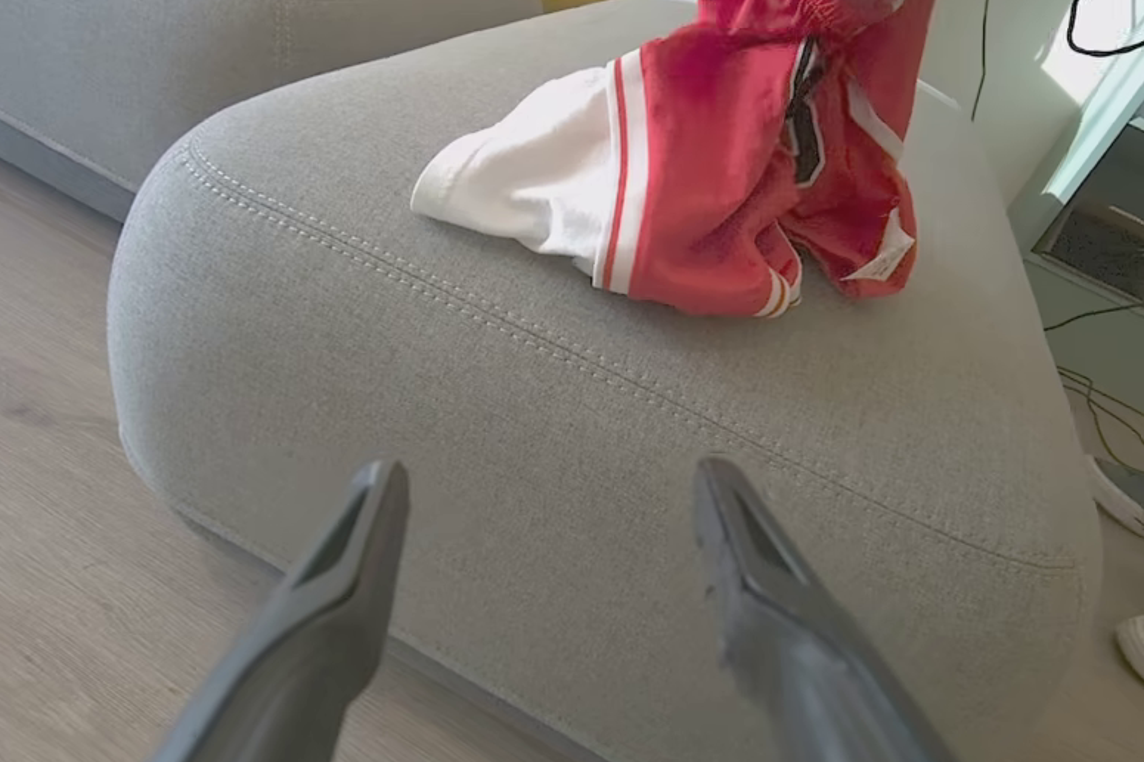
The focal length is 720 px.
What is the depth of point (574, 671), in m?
0.385
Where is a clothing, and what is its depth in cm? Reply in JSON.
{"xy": [721, 166], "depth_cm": 33.2}
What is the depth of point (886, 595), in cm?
31.3
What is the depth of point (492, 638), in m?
0.398
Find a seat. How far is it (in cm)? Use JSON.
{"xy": [399, 270], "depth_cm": 34.2}
